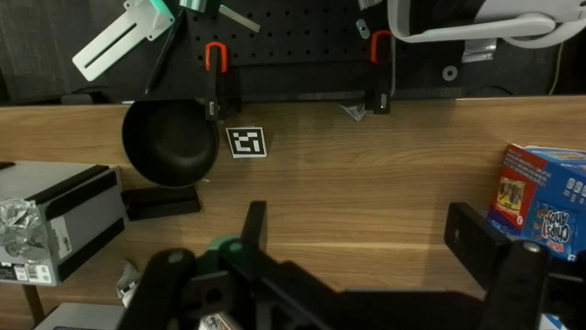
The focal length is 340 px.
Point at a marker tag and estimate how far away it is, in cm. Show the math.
Location: (247, 142)
Opposite edges: (228, 143), (265, 141)
Apparent span = √((265 - 228)² + (143 - 141)²) = 37 px
Physical span ≈ 6.9 cm
Distance = focal length × physical span / apparent span = 340 × 6.9 / 37 = 63.4 cm
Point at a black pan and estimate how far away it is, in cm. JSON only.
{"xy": [169, 146], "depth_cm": 65.1}
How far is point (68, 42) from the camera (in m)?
1.386
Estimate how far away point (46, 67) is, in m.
1.424
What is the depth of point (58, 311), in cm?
79.6
